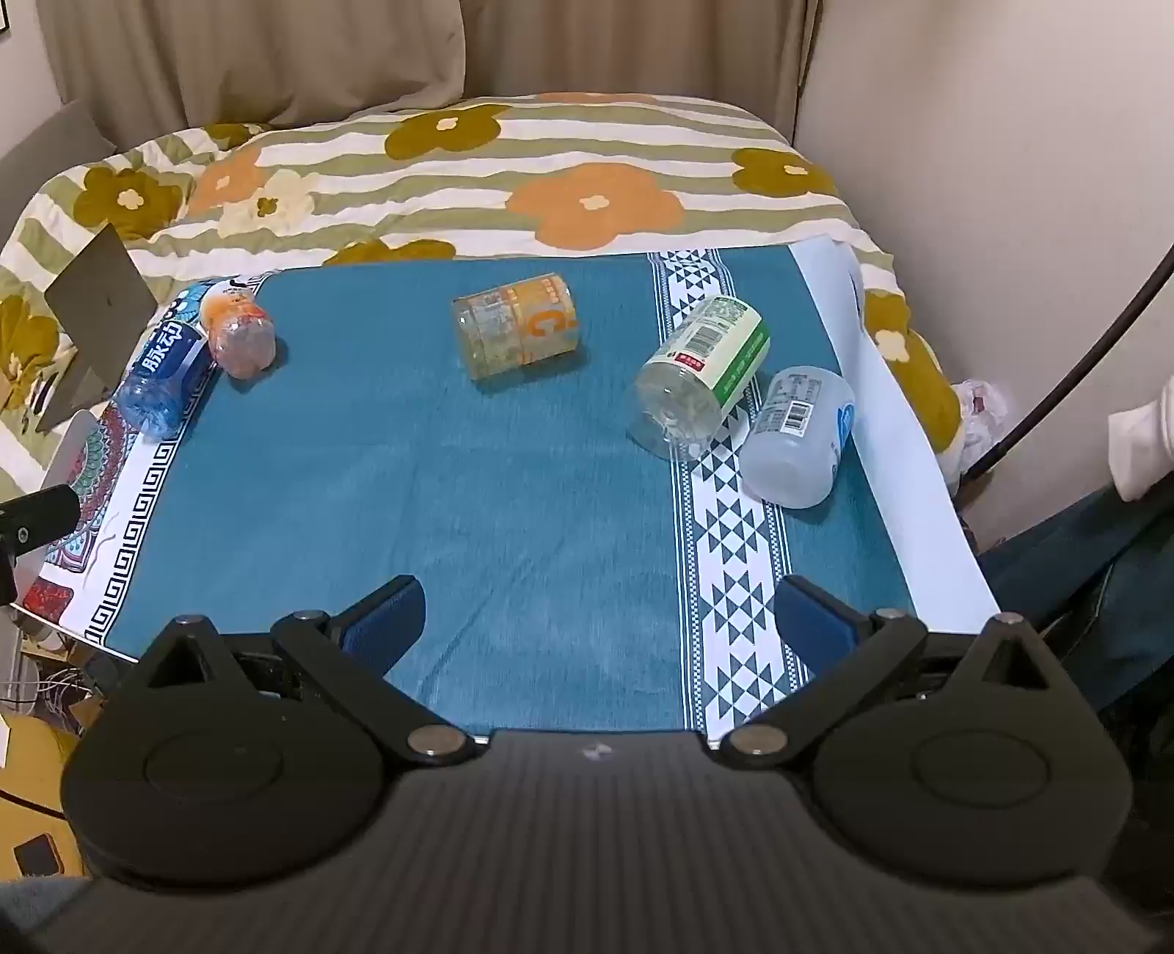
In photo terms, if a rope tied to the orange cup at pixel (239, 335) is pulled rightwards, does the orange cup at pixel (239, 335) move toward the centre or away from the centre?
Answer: toward the centre
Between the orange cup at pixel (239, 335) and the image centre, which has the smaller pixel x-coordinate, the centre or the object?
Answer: the object
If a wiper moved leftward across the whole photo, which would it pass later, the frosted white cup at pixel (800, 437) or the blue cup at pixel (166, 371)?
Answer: the blue cup
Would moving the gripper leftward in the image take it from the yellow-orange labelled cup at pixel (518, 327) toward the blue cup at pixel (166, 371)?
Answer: yes
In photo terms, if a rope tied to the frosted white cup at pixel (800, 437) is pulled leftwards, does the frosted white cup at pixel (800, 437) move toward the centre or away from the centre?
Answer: toward the centre
